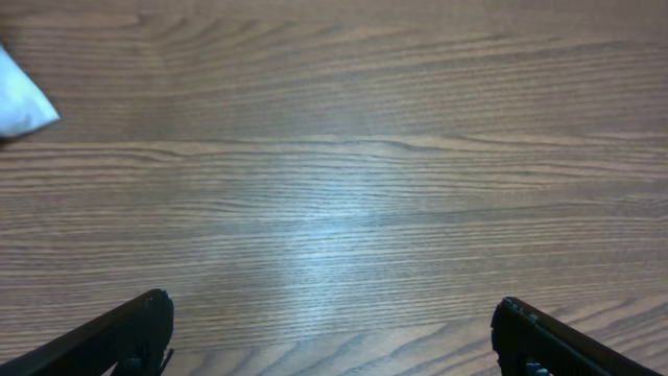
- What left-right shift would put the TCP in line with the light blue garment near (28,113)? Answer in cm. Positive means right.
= -22.3
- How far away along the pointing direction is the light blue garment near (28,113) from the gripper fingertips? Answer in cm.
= 17.3
